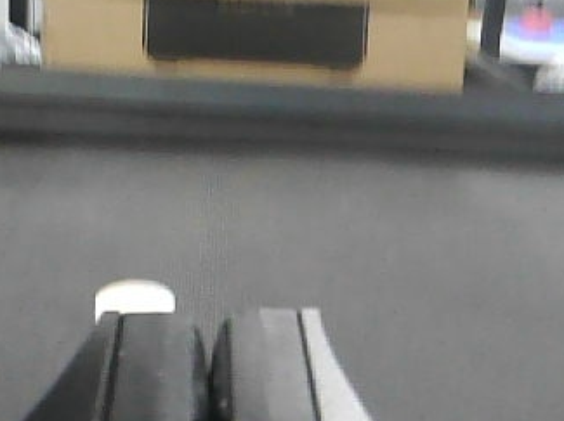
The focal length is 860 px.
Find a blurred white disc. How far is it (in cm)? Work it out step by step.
Pixel: (132, 297)
Edges: (96, 302), (174, 293)
Apparent span = sqrt((174 - 96)^2 + (302 - 293)^2) = 79 px
Real span ≈ 5.2 cm
Distance from the camera = focal length * real span / apparent span = 860 * 5.2 / 79 = 56.6 cm
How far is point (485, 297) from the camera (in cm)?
59.1
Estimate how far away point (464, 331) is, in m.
0.54
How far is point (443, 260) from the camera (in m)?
0.65
